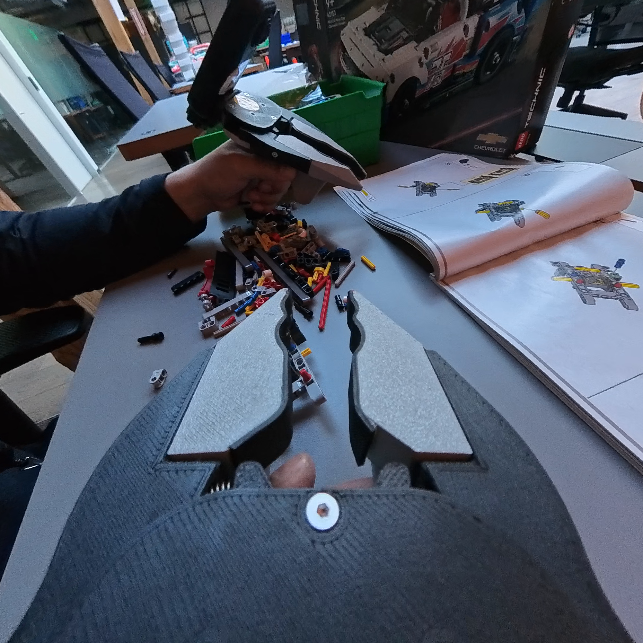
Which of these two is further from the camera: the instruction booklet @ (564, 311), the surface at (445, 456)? The instruction booklet @ (564, 311).
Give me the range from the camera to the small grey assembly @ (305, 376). Around 17.8 cm.
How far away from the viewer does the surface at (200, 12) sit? Around 494.1 cm.
